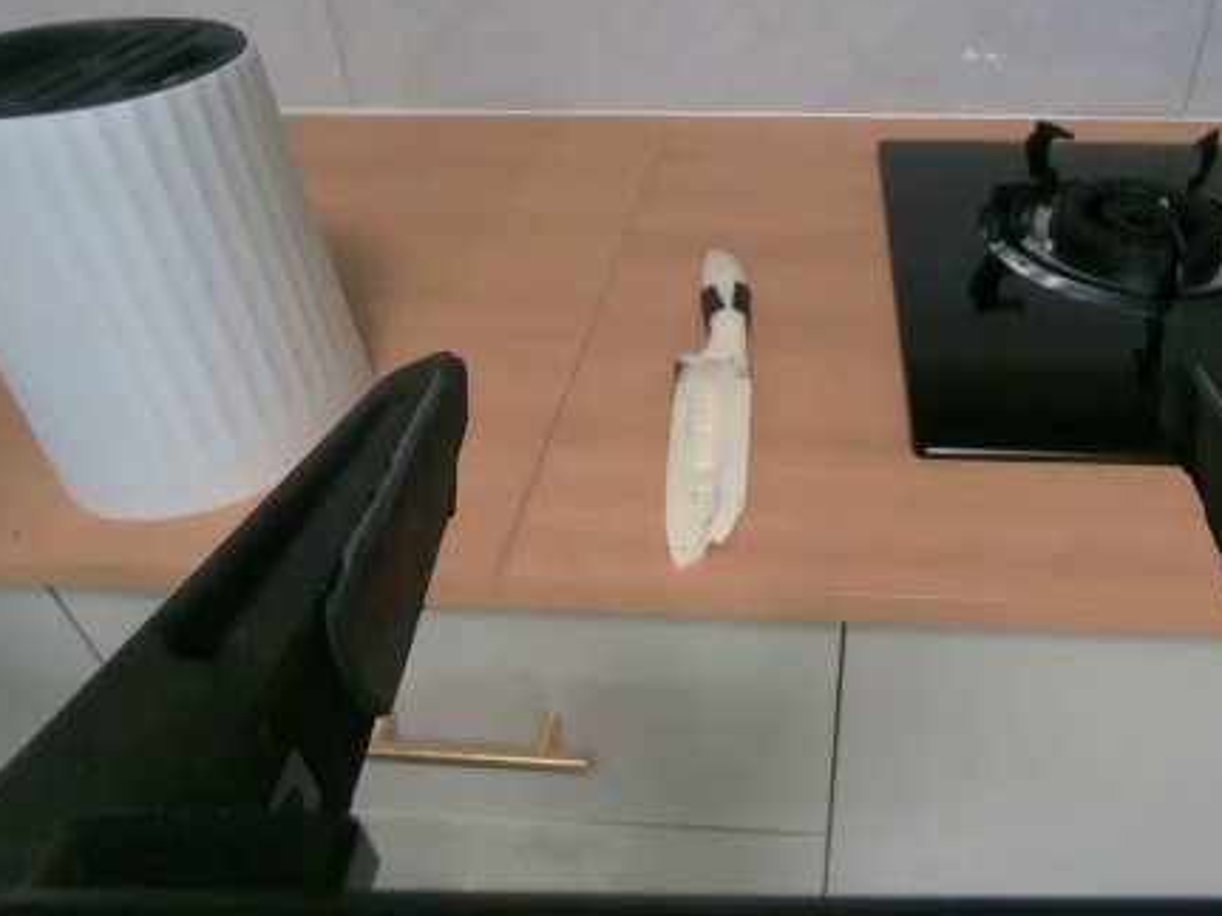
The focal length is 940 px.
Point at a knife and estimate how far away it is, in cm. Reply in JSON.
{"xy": [710, 406], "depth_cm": 49.8}
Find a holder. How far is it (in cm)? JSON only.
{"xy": [120, 265], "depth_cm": 37.0}
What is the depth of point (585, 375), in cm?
54.6
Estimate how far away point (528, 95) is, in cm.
88.1
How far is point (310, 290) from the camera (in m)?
0.453
